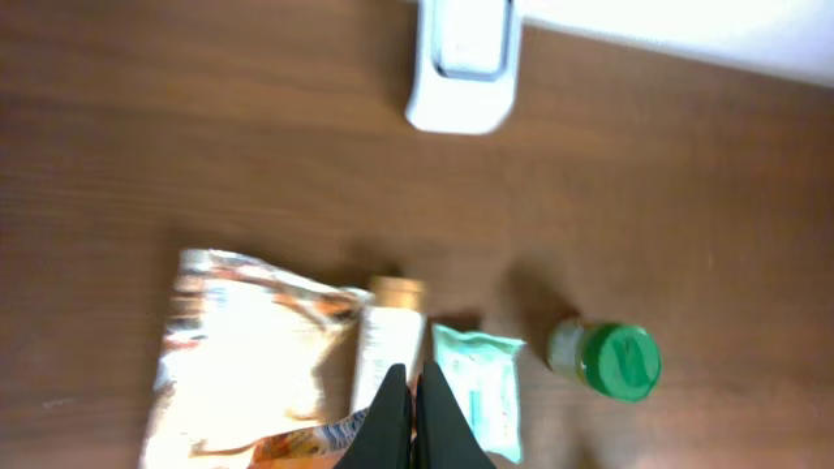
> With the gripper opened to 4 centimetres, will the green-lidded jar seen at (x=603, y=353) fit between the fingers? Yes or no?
no
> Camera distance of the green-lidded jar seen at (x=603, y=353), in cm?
36.1 centimetres.
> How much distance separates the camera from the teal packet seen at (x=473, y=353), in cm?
It's roughly 38.0 centimetres from the lens.
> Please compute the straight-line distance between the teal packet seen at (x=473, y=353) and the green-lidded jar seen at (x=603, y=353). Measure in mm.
111 millimetres or so.
